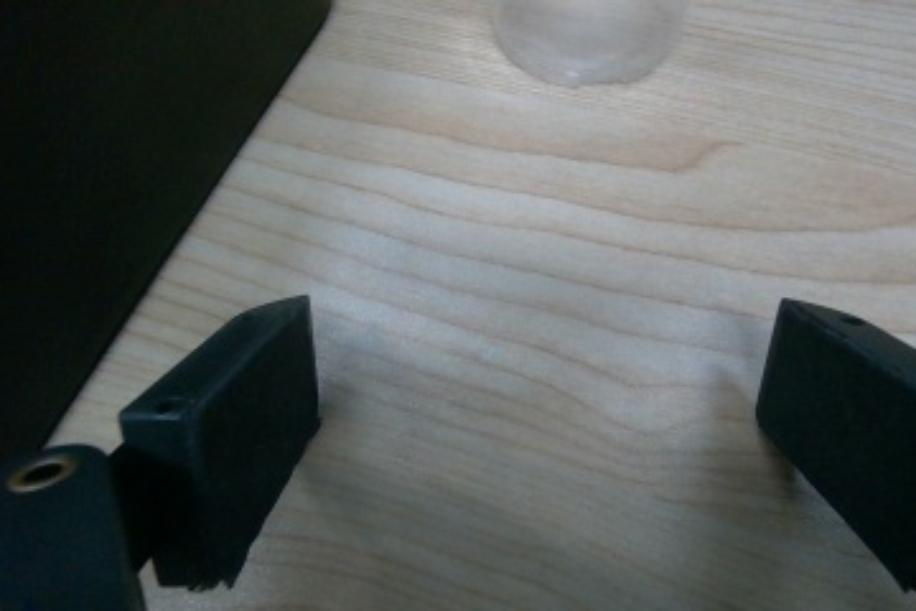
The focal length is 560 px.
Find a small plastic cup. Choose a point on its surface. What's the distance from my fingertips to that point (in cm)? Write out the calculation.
Where the fingertips would meet: pixel (526, 337), depth: about 11.2 cm
Small plastic cup: pixel (578, 44), depth: about 14.6 cm
Ahead = object depth - fingertip depth = 14.6 - 11.2 = 3.4 cm
Right of the fingertips: about 1.7 cm
Down from the fingertips: about -7.5 cm
Total distance = sqrt(ahead^2 + right^2 + down^2) = sqrt(3.4^2 + 1.7^2 + (-7.5)^2) = 8.4 cm
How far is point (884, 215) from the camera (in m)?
0.120
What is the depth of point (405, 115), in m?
0.136
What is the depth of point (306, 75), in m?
0.143
